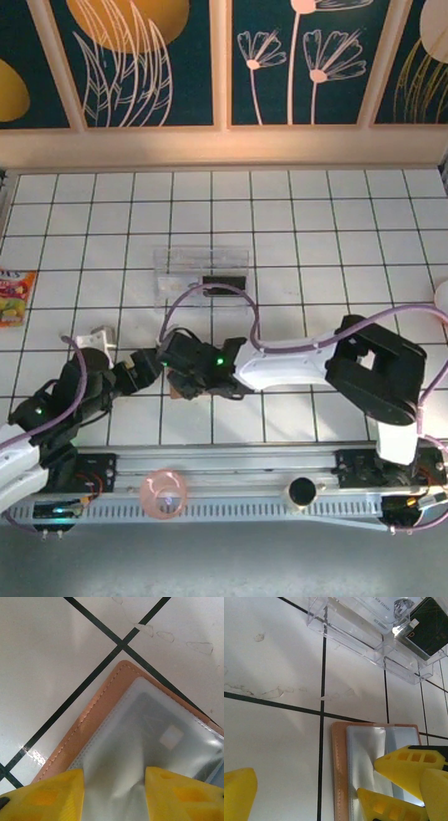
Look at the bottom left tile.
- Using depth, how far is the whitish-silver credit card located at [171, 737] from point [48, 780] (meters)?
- Approx. 0.063 m
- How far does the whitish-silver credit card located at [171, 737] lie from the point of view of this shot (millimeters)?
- Approx. 96 mm
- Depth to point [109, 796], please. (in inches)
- Approx. 3.7 in
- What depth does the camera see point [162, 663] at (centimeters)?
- Approx. 10.6 cm
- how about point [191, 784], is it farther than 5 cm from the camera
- Yes
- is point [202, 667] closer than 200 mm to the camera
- Yes
